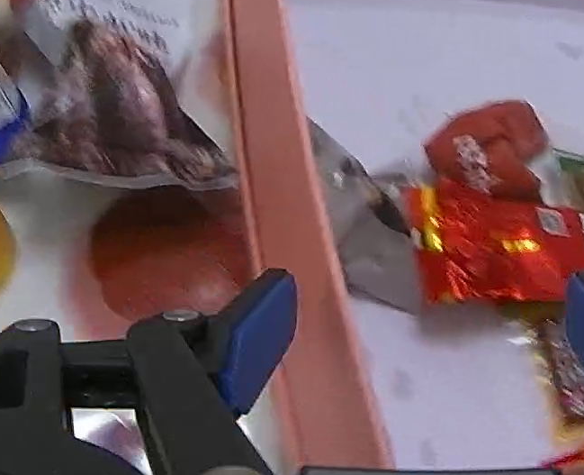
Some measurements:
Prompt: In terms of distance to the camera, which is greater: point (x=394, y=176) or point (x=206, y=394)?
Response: I'd go with point (x=394, y=176).

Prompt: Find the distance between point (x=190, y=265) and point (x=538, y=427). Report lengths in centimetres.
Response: Estimated: 17.1 centimetres.

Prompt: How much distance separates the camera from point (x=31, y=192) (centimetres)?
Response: Roughly 30.9 centimetres.

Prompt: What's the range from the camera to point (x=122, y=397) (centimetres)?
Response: Estimated at 9.6 centimetres.

